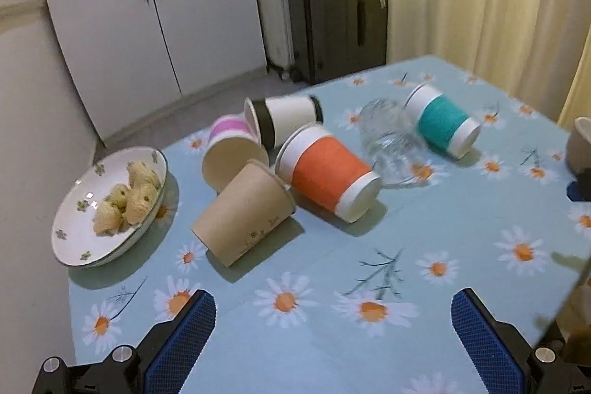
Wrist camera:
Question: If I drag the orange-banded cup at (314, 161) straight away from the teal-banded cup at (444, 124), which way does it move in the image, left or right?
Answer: left

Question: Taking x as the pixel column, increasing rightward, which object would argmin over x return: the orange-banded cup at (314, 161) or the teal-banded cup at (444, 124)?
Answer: the orange-banded cup

